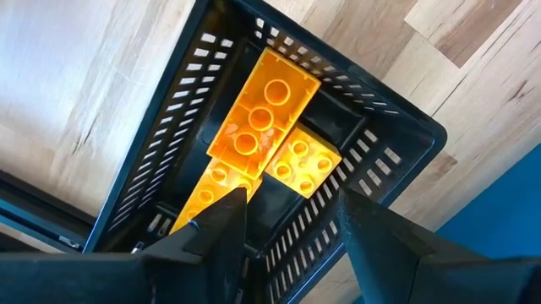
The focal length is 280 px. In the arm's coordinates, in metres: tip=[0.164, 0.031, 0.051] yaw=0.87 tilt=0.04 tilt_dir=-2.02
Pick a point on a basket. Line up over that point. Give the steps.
Basket: at (183, 138)
Where the gripper would land: (293, 160)
Offset right in the image ≈ -0.066 m
Offset up in the image ≈ 0.008 m
Image right, in the arm's axes = (cos(yaw), sin(yaw)) = (cos(0.87), sin(0.87)) = (0.645, 0.764)
Image up, in the arm's axes = (-sin(yaw), cos(yaw)) = (-0.764, 0.645)
Move = offset right × image right + offset up × image up = -0.066 × (0.645, 0.764) + 0.008 × (-0.764, 0.645) = (-0.049, -0.045) m
Target = tip + move = (0.164, 0.031) + (-0.049, -0.045) = (0.115, -0.014) m
Distance to move = √((-0.049)² + (-0.045)²) = 0.067 m
Lined up before the move (within 0.02 m)? 0.067 ≥ 0.02, so no
